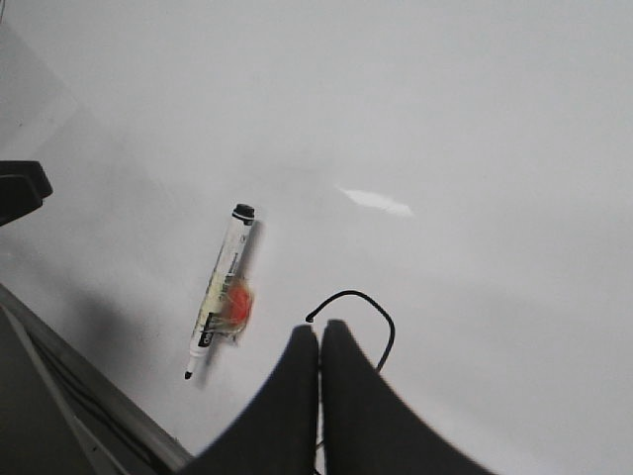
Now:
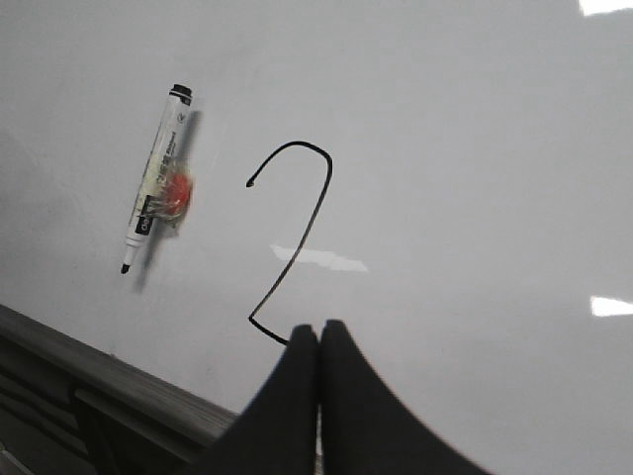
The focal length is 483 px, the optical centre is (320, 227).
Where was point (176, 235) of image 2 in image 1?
[236, 345]
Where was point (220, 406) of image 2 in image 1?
out of view
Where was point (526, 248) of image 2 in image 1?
out of view
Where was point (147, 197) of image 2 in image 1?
[210, 314]
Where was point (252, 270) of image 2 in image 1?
hidden
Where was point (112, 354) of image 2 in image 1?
[176, 438]
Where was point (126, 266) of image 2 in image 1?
[188, 373]
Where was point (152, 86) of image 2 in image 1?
[214, 178]
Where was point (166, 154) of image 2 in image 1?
[228, 274]
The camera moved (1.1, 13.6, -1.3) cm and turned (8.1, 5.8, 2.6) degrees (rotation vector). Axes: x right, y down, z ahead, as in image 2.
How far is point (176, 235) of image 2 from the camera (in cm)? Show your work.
Same point in image 1: (236, 345)
Lens distortion: small
Without the rotation = (236, 345) rotated by (-8.1, -5.8, -2.6) degrees = (187, 429)
Shift in y = 429 − 235 = 194 px
Pixels from centre = 429 − 227 = 202 px
Depth = (focal length × move down − pixels from centre × move ahead) / shift = (483 × 13.6 − 202 × (-1.3)) / 194 = (6568.8 − (-262.6)) / 194 = 6831.4 / 194 = 35.2 cm
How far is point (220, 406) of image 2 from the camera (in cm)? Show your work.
Same point in image 1: out of view, so can't triangulate
Depth by eye ≈ 30.1 cm
